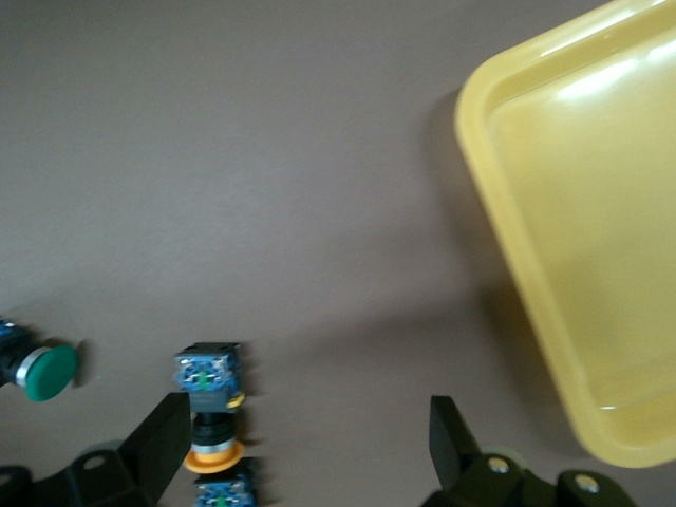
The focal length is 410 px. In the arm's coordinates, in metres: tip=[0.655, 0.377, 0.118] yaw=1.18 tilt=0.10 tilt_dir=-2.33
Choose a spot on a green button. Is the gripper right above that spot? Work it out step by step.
Green button: at (53, 370)
Where the gripper would land: (339, 327)
Error right in the image ≈ -0.194 m
Error up in the image ≈ -0.026 m
Image right, in the arm's axes = (cos(yaw), sin(yaw)) = (cos(1.18), sin(1.18)) = (0.381, 0.925)
Image up, in the arm's axes = (-sin(yaw), cos(yaw)) = (-0.925, 0.381)
Move = error right · image right + error up · image up = -0.194 · (0.381, 0.925) + (-0.026) · (-0.925, 0.381) = (-0.050, -0.189) m
New position = tip + move = (0.655, 0.377) + (-0.050, -0.189) = (0.605, 0.188) m
Length of the move = √((-0.050)² + (-0.189)²) = 0.196 m
Lined up (within 0.02 m)? 0.196 ≥ 0.02, so no
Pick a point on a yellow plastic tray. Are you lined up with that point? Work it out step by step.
Yellow plastic tray: at (566, 116)
Where the gripper would land: (339, 327)
Error right in the image ≈ 0.145 m
Error up in the image ≈ 0.138 m
Image right, in the arm's axes = (cos(yaw), sin(yaw)) = (cos(1.18), sin(1.18)) = (0.381, 0.925)
Image up, in the arm's axes = (-sin(yaw), cos(yaw)) = (-0.925, 0.381)
Move = error right · image right + error up · image up = 0.145 · (0.381, 0.925) + 0.138 · (-0.925, 0.381) = (-0.072, 0.187) m
New position = tip + move = (0.655, 0.377) + (-0.072, 0.187) = (0.583, 0.564) m
Length of the move = √((-0.072)² + 0.187²) = 0.200 m
Lined up (within 0.02 m)? 0.200 ≥ 0.02, so no
